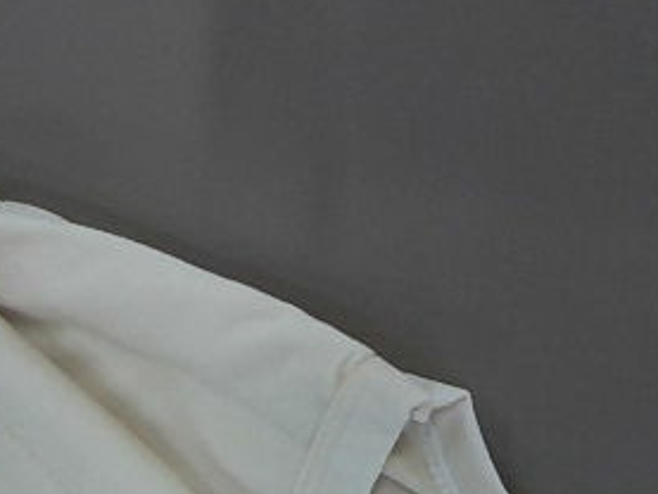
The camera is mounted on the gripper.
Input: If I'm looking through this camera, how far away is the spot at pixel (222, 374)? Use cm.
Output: 29
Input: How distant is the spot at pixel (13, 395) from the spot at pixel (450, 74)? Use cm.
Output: 14
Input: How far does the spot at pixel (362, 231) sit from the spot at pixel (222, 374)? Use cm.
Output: 5
